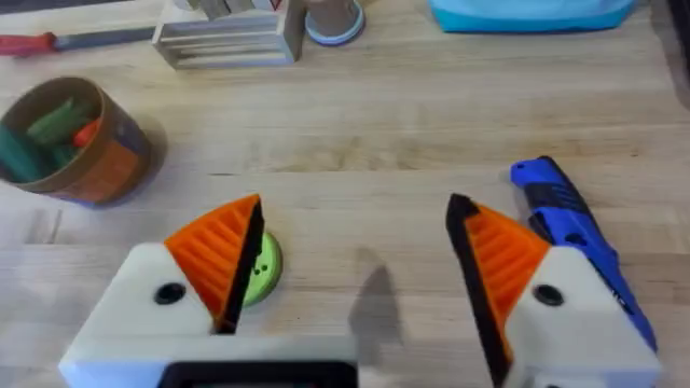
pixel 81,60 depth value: 0.607 metres
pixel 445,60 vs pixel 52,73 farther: pixel 52,73
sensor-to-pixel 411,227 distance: 0.417 metres
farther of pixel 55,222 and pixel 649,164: pixel 55,222
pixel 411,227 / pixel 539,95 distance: 0.214 metres
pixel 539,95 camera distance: 0.449 metres
